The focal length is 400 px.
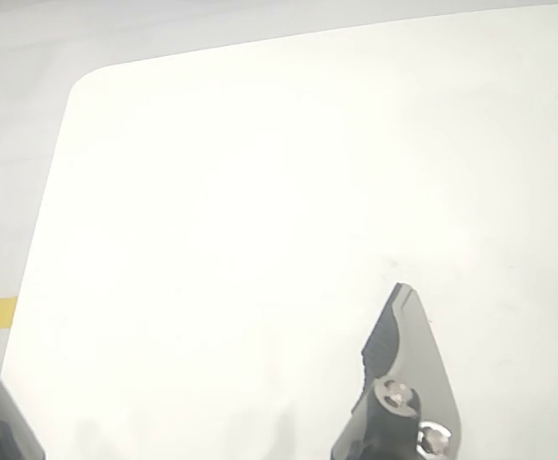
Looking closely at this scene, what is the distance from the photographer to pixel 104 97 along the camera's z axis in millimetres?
477

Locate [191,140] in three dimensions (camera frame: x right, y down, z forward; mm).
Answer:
(-90, -95, 421)

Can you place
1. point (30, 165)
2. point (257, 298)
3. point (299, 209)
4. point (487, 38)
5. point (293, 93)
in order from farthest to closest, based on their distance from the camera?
point (30, 165) > point (487, 38) > point (293, 93) > point (299, 209) > point (257, 298)

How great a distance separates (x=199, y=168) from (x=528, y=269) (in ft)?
0.916

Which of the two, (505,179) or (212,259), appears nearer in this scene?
(212,259)

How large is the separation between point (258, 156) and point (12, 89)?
1.972 metres

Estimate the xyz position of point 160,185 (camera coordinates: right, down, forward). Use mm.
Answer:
(-113, -44, 380)

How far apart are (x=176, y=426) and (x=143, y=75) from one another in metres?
0.432

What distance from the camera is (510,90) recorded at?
18.36 inches

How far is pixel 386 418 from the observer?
8.2 centimetres

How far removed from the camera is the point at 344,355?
0.914ft

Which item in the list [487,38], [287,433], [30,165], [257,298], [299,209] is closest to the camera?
[287,433]

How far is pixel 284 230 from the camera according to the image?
0.345 meters

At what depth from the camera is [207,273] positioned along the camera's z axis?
0.318m

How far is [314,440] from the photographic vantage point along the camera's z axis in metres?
0.242

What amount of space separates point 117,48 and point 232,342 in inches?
83.65

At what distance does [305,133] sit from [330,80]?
0.095 m

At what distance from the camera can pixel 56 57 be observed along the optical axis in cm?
196.0

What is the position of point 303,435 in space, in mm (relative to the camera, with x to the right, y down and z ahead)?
(16, 126, 244)

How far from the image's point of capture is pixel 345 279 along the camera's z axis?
0.317m

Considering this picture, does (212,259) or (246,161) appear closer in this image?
(212,259)

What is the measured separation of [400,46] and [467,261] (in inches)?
12.16

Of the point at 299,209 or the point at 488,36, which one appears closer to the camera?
the point at 299,209
